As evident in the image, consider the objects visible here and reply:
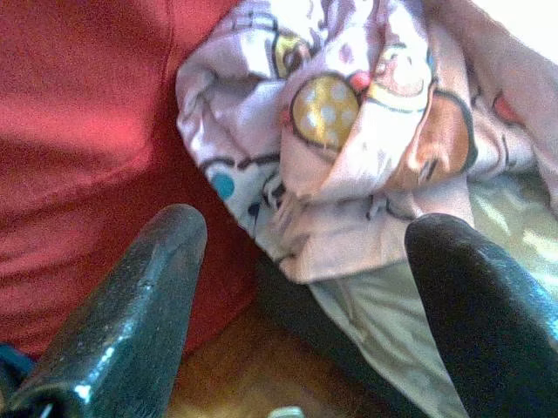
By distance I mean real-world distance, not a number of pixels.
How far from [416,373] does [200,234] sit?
406 mm

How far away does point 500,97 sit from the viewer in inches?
12.50

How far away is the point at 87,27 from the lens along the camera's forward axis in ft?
0.73

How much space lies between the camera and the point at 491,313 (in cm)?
6.5

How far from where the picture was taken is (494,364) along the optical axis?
6.4 cm

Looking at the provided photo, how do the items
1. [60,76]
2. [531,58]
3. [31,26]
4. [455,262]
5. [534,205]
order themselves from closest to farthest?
[455,262]
[31,26]
[60,76]
[531,58]
[534,205]

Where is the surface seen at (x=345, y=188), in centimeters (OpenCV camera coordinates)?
(5.2, -1.5, 27.8)

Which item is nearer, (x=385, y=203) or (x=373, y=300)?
(x=385, y=203)

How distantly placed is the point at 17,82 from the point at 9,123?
0.089 feet

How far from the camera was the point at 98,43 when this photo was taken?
23.7 cm

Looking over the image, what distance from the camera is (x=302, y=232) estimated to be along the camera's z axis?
1.069 ft

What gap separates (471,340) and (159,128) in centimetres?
33.8

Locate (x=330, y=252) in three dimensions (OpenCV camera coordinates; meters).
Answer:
(0.045, 0.042, 0.322)

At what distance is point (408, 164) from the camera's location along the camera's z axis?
0.907 ft

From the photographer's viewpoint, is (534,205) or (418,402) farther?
(418,402)

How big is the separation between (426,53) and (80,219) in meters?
0.35

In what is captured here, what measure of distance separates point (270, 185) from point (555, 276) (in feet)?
0.87

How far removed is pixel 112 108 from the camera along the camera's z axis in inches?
11.35

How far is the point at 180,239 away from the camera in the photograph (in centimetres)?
7.7

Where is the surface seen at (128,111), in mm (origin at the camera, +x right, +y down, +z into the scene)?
(-132, -83, 305)

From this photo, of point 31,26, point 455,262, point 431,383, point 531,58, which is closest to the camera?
point 455,262

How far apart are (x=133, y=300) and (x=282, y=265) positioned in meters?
0.33

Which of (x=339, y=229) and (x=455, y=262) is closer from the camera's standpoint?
(x=455, y=262)
